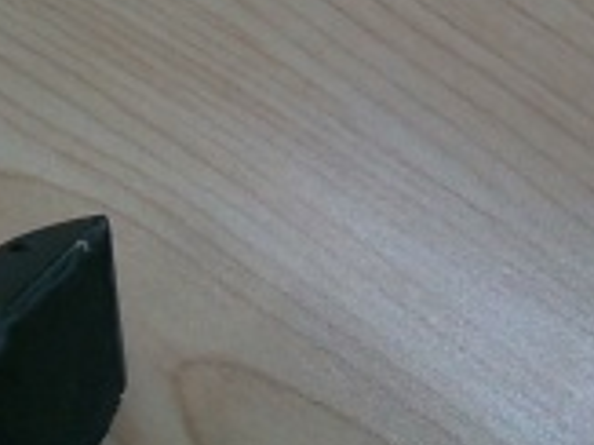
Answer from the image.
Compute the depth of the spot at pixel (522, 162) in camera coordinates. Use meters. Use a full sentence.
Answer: Along the camera's viewing axis, the spot at pixel (522, 162) is 0.122 m out.
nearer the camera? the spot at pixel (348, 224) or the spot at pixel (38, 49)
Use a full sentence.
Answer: Of the spot at pixel (348, 224) and the spot at pixel (38, 49), the lower depth value goes to the spot at pixel (348, 224).
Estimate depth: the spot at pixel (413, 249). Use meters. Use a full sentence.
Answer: The range from the camera to the spot at pixel (413, 249) is 0.118 m.
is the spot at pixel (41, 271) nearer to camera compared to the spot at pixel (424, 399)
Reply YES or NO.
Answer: YES.
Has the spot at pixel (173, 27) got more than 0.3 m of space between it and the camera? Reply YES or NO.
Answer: NO.
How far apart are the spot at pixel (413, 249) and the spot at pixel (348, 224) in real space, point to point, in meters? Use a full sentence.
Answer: The actual distance between the spot at pixel (413, 249) and the spot at pixel (348, 224) is close to 0.011 m.
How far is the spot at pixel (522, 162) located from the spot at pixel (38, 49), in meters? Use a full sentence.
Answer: Taking depth into account, the spot at pixel (522, 162) and the spot at pixel (38, 49) are 0.087 m apart.
